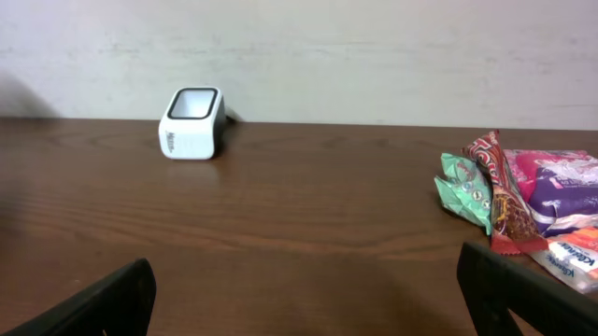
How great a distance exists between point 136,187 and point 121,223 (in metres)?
0.08

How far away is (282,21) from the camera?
0.51m

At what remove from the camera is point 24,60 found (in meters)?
0.59

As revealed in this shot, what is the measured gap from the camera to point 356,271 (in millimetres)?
302

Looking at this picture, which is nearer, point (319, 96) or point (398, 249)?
point (398, 249)

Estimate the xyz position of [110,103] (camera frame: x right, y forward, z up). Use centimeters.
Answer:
(-38.2, 62.0, 13.1)

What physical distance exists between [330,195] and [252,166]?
13.8 centimetres

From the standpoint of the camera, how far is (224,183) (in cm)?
43.7

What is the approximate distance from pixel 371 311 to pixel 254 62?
0.45 metres

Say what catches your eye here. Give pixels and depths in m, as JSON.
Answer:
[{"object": "plain pale wall", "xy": [375, 47], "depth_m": 0.519}]

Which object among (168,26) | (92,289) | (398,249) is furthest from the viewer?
(168,26)

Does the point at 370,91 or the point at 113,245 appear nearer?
the point at 113,245

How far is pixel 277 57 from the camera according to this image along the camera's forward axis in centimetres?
54.1

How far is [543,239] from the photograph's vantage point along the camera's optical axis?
292 mm

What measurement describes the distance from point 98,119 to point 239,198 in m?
0.45

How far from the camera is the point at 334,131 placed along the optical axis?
589 mm

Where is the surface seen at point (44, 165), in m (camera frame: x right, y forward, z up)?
(-0.405, 0.482, 0.002)

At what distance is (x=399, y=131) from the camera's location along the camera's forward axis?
58.7 centimetres
